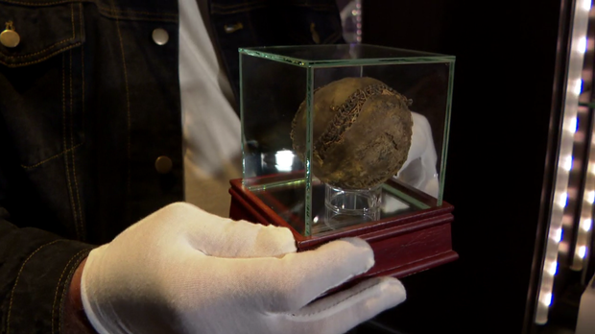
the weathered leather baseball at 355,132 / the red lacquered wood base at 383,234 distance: 6 centimetres
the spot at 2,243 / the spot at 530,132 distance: 35 centimetres
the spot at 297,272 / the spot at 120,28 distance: 22 centimetres
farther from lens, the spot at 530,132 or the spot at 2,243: the spot at 530,132
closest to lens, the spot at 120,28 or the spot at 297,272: the spot at 297,272
